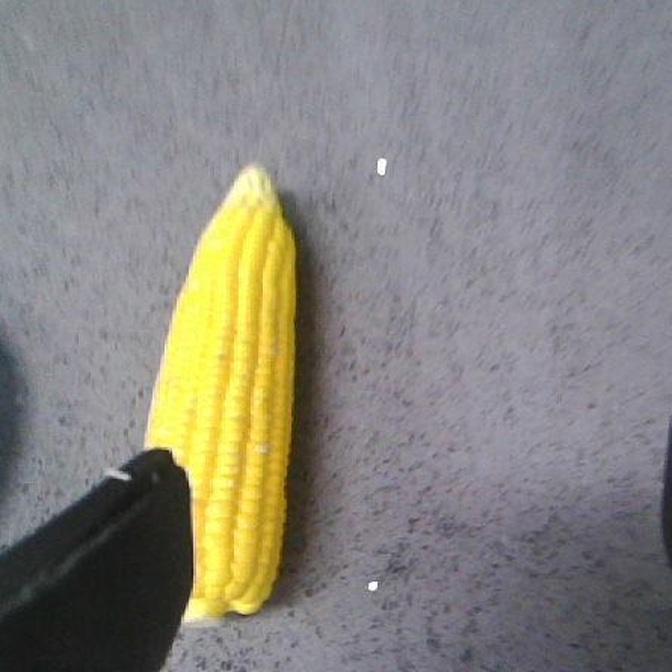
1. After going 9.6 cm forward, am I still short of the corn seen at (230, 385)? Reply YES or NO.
YES.
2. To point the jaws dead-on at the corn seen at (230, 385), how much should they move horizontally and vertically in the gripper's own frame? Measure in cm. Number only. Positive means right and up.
[-6.8, -4.9]
